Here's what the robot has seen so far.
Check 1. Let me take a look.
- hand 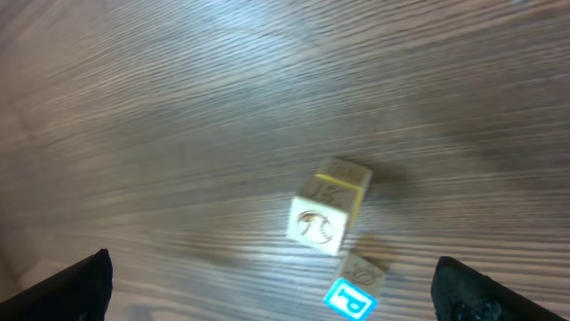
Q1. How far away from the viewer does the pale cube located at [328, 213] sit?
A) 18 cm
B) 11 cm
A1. A

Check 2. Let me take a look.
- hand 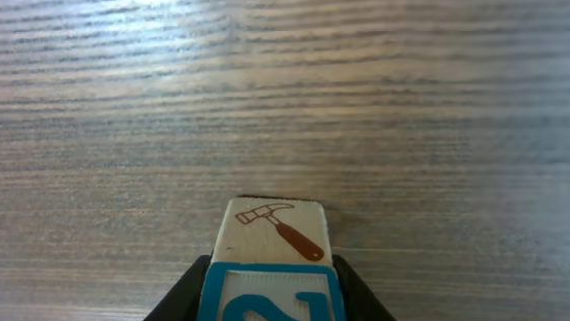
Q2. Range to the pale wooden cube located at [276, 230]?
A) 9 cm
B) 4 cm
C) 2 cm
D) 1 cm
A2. A

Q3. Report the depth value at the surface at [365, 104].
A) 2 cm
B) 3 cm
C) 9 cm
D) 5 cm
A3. C

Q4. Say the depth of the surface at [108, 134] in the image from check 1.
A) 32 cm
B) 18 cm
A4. A

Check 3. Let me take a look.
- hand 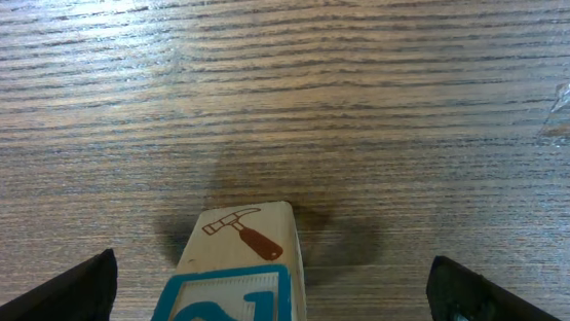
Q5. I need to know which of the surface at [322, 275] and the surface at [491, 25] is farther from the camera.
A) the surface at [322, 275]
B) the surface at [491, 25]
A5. A

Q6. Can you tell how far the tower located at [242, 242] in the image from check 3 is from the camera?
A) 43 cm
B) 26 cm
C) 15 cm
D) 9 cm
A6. D

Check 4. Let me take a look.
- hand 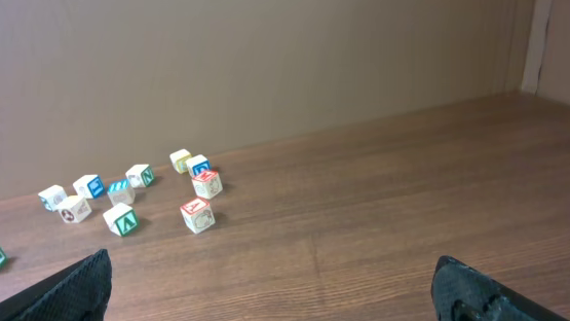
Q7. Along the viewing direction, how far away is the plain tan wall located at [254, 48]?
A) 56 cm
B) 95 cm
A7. A

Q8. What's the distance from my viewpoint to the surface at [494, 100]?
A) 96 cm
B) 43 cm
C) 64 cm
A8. C

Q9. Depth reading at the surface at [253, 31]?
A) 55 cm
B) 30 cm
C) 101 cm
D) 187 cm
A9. A

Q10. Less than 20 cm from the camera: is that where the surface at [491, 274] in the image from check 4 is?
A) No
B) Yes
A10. A

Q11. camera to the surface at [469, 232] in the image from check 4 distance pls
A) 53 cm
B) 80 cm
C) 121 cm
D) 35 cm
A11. D

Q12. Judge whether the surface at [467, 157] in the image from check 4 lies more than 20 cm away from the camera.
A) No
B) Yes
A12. B

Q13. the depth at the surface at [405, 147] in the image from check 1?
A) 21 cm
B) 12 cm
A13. A

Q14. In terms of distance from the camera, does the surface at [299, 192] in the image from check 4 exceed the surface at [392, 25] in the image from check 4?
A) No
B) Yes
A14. A

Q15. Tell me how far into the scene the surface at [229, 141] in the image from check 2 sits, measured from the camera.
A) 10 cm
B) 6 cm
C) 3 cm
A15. A

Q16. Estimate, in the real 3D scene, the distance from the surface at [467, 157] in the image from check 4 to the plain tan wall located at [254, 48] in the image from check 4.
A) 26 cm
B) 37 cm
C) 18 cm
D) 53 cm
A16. B

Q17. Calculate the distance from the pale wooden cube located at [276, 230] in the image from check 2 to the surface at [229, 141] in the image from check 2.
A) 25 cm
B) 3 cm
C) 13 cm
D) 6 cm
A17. B

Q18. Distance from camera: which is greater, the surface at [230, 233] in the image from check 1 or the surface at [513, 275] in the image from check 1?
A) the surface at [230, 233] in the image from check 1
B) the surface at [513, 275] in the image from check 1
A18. A

